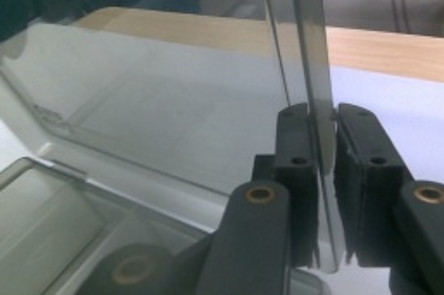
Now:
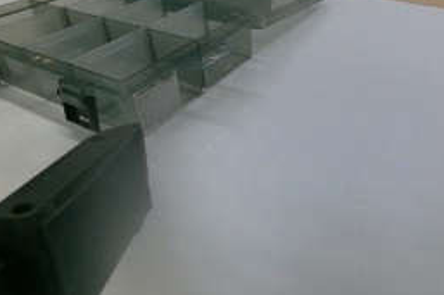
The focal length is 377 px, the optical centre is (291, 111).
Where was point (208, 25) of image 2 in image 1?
hidden
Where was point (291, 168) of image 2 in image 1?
out of view
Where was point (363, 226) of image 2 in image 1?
out of view
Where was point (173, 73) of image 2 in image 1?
out of view
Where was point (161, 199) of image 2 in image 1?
out of view
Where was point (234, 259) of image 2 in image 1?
out of view
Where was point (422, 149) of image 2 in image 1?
out of view
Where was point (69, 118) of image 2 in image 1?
out of view
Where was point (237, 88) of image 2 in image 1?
out of view
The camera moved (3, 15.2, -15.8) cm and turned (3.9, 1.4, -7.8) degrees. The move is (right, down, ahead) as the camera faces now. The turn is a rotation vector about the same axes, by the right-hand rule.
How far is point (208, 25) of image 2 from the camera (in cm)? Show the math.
In image 1: hidden, so can't triangulate
Depth by eye: about 32.2 cm
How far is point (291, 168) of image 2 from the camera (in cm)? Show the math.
In image 1: out of view, so can't triangulate
Depth by eye: about 20.7 cm
